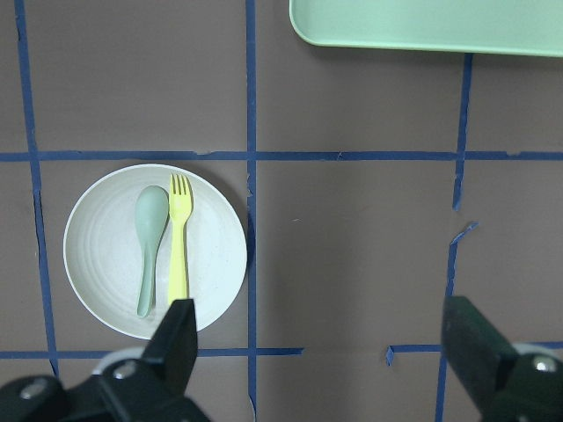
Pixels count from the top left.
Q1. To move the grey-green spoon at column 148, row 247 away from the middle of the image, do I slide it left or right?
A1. left

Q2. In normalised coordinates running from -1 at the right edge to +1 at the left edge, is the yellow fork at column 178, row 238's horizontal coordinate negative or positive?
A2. positive

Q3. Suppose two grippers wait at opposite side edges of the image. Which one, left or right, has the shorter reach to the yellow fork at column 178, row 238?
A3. left

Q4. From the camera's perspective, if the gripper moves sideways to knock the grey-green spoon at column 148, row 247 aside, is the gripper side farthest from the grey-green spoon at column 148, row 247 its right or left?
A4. right

